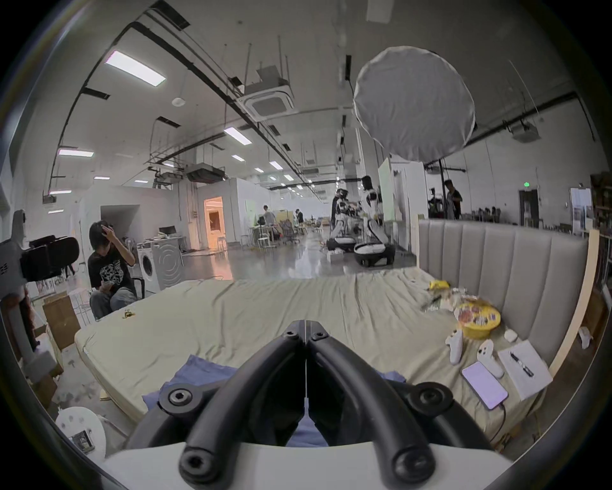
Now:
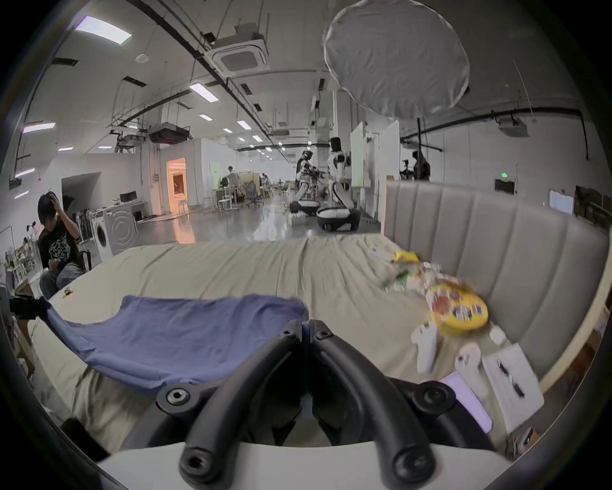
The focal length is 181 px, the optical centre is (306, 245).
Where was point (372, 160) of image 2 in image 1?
[401, 193]
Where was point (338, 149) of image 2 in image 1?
[370, 187]
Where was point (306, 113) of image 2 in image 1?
[332, 149]
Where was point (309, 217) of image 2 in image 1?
[347, 254]
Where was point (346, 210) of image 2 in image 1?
[382, 245]
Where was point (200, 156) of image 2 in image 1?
[237, 195]
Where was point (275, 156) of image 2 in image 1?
[306, 193]
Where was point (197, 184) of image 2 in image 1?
[234, 222]
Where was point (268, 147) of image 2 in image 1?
[299, 185]
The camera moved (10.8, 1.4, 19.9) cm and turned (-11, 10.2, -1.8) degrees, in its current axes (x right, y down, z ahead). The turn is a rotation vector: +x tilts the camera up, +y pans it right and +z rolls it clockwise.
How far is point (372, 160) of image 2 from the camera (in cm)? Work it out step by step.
In image 1: (401, 193)
Lens distortion: too large to triangulate
Estimated depth ≈ 340.5 cm
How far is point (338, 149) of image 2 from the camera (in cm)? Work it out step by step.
In image 1: (370, 187)
Lens distortion: too large to triangulate
Estimated depth ≈ 265.1 cm
